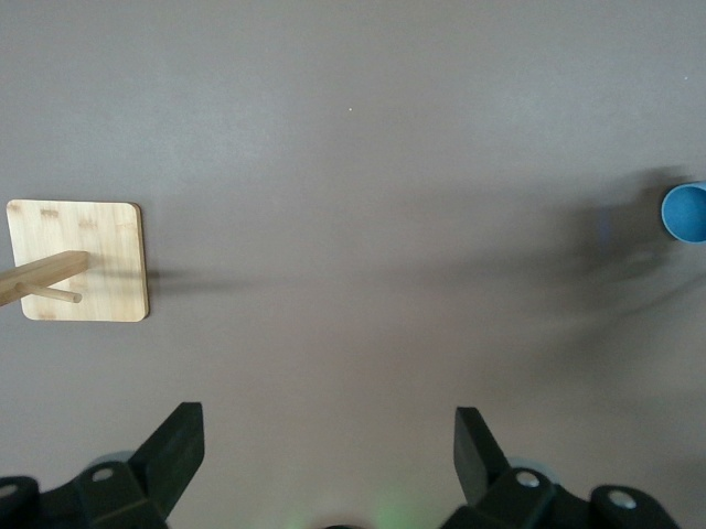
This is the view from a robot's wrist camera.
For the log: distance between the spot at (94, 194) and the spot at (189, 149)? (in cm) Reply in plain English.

roughly 13.7 centimeters

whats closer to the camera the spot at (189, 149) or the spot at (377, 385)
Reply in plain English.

Pretty sure it's the spot at (189, 149).

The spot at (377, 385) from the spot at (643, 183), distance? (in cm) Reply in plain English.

Roughly 46.2 centimeters in a straight line.

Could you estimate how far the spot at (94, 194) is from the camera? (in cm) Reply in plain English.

Close to 54.5 centimeters.

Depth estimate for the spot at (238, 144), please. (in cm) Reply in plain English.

The camera is 53.9 centimeters from the spot at (238, 144).

